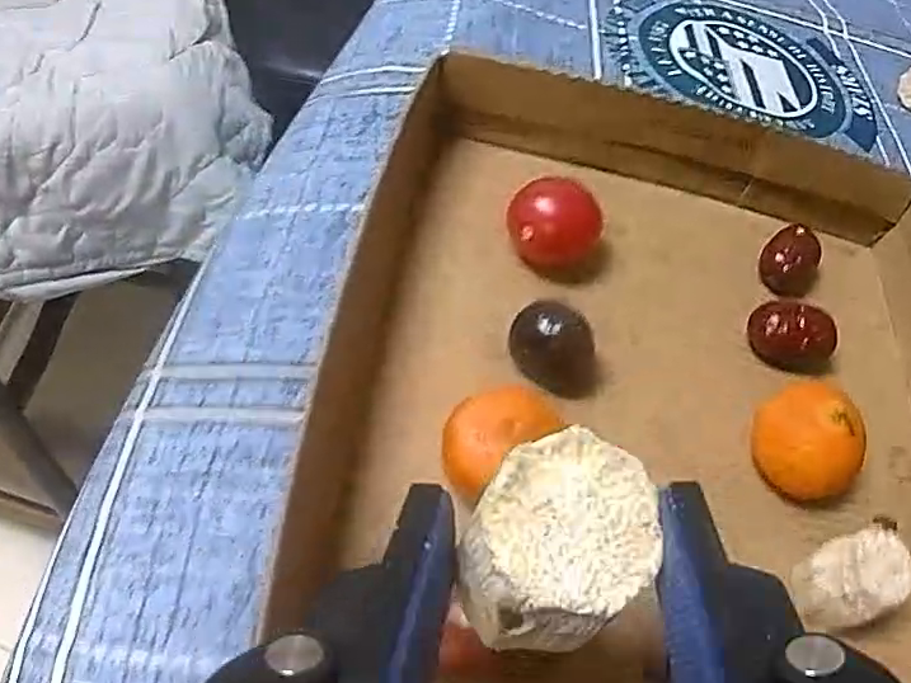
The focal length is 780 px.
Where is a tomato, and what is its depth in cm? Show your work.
Pixel: (550, 216)
Edges: (506, 224), (602, 224)
Size in the image = 602 − 506 = 96 px
True size ≈ 3.1 cm
Distance from the camera = focal length × true size ÷ size in the image = 780 × 3.1 ÷ 96 = 25.2 cm
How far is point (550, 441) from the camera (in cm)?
11.4
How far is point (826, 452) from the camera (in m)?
0.21
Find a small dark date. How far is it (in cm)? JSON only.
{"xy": [784, 330], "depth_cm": 24.6}
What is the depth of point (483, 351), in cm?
23.1
